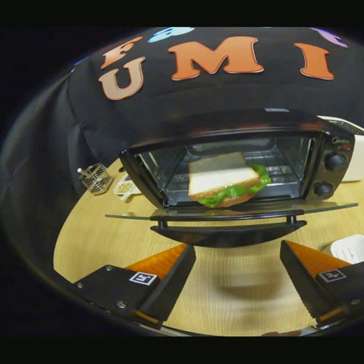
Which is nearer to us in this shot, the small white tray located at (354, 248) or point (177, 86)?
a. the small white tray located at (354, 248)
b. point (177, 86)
a
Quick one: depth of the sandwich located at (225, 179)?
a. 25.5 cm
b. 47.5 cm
a
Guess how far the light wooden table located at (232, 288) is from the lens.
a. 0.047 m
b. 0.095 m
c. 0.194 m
c
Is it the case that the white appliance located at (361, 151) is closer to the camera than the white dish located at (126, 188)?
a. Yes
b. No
a
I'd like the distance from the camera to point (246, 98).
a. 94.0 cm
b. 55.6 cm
b
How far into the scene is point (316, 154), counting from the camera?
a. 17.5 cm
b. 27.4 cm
a
